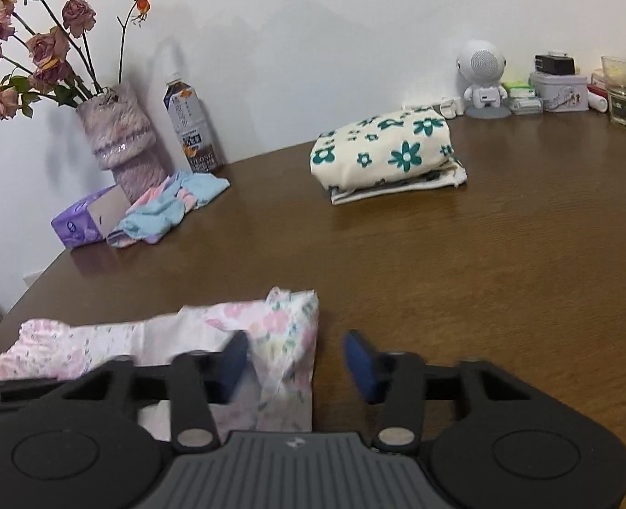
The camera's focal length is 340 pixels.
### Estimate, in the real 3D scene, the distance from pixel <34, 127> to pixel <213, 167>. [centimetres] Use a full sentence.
The estimated distance from pixel <213, 167> to pixel <34, 127> is 59.5cm.

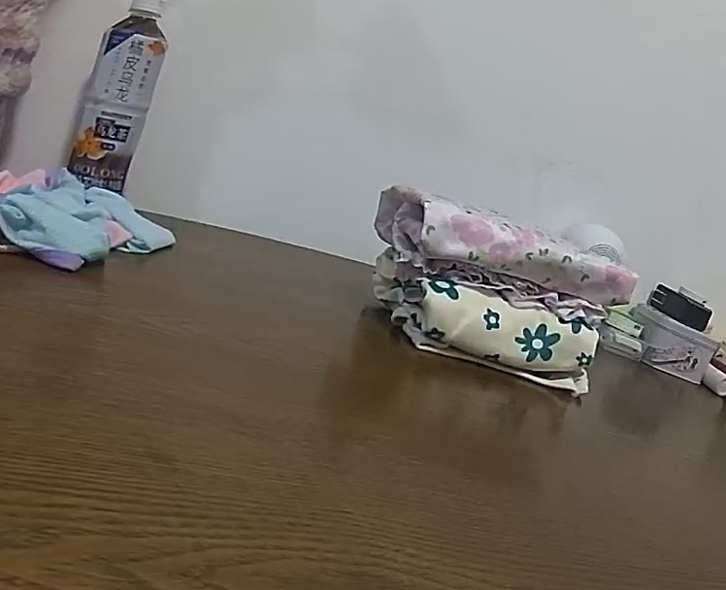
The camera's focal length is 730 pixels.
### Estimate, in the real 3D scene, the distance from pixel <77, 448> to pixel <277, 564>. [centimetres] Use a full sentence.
The estimated distance from pixel <277, 564> to pixel <77, 448> is 8.6cm.

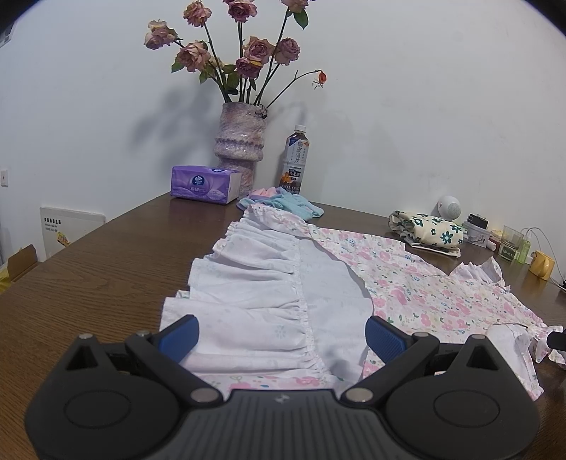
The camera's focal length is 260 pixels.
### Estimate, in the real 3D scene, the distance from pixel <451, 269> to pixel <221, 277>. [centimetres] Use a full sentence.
The estimated distance from pixel <221, 277> to pixel <451, 269> is 43.2cm.

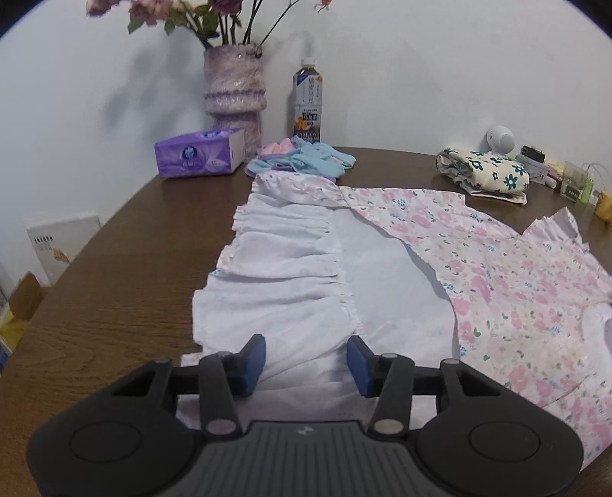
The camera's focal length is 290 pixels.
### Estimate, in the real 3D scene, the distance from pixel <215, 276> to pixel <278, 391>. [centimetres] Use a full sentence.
The estimated distance from pixel <278, 391> to pixel <215, 276> is 10.8cm.

